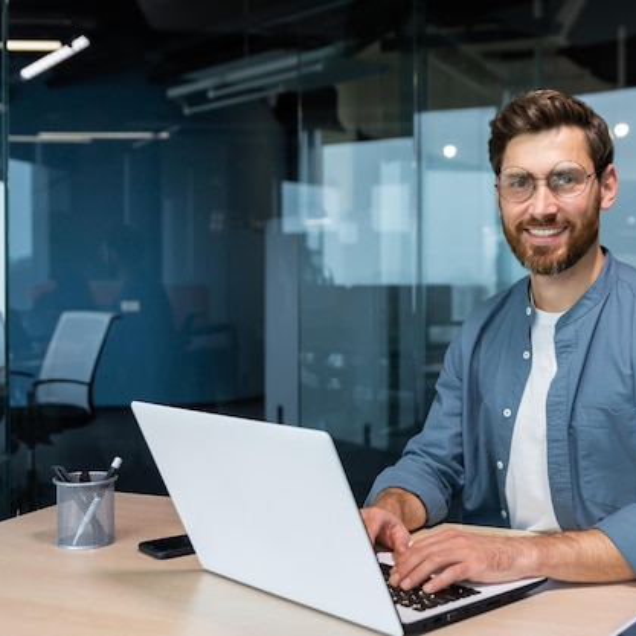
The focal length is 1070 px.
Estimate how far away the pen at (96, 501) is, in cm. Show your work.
Opposite edges: (120, 456), (72, 546)
True span across the view ≈ 16.6 cm
Apparent span = √((120 - 72)² + (546 - 456)²) = 102 px
Depth = focal length × true span / apparent span = 1070 × 16.6 / 102 = 174.1 cm
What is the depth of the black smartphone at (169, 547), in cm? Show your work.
Opposite edges: (139, 551), (191, 542)
True span across the view ≈ 8.4 cm
Apparent span = √((191 - 139)² + (551 - 542)²) = 53 px
Depth = focal length × true span / apparent span = 1070 × 8.4 / 53 = 169.6 cm
